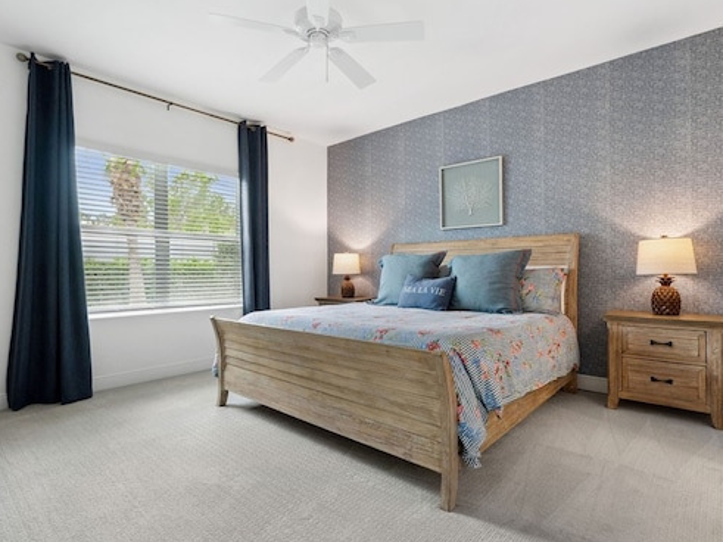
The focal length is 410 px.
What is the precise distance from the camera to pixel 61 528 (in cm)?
160

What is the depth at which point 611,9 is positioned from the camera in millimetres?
2608

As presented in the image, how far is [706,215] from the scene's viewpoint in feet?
9.61

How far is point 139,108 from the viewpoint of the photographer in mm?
3664

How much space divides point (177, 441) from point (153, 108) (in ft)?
9.68

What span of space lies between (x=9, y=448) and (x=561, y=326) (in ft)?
11.7

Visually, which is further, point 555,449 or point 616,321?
point 616,321

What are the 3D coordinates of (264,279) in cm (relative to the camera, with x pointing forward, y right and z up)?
(448, -106, -9)

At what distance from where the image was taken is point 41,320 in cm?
305

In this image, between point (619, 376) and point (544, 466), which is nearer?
point (544, 466)

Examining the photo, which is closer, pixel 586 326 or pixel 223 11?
pixel 223 11

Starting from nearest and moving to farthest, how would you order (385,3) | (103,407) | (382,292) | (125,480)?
(125,480)
(385,3)
(103,407)
(382,292)

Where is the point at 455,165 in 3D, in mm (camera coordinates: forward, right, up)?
(4121, 928, 1040)

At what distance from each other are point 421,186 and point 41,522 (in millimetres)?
3895

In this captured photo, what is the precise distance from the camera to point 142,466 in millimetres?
2121

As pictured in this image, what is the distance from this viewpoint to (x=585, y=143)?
11.2 ft

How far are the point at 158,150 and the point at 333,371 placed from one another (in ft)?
9.36

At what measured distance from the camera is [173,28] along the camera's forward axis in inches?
108

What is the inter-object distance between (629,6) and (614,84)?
2.53 feet

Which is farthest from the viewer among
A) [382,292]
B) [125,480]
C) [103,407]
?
[382,292]

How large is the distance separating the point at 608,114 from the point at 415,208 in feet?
6.16

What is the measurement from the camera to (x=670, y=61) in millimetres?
3041

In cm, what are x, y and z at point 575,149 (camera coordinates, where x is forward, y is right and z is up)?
(346, 176, 100)
